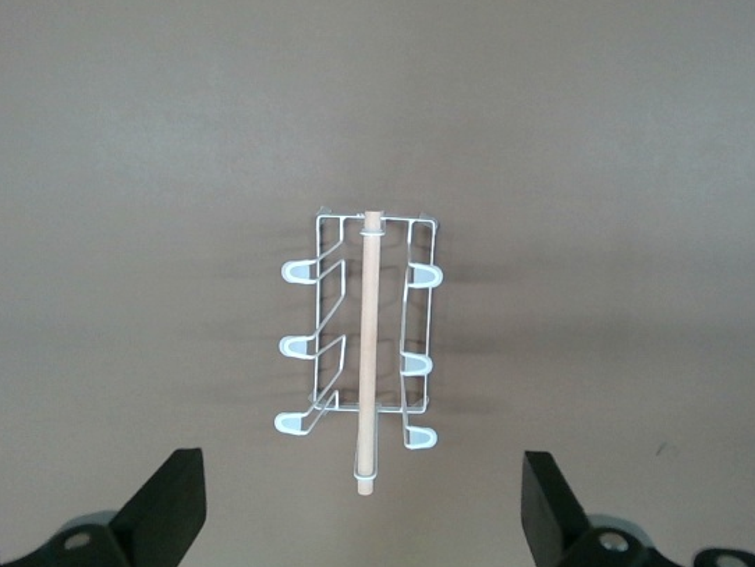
Determine how far the end effector tips are from the wooden rod. (in centimeters)
Answer:
29.6
